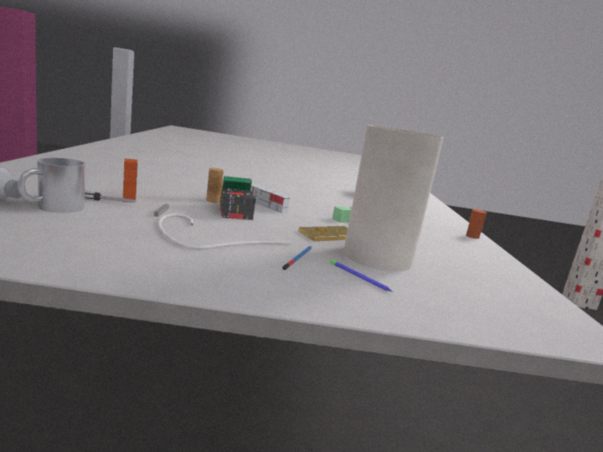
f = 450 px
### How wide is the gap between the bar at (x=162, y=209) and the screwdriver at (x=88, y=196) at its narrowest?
52 mm

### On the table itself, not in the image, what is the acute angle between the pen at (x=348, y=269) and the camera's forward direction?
46 degrees

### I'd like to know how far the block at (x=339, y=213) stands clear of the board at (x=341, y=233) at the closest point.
52 mm

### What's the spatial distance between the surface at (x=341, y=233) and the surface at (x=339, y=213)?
116 mm

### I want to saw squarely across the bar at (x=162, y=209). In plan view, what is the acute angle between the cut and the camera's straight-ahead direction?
89 degrees

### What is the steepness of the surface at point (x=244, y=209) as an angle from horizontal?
90 degrees

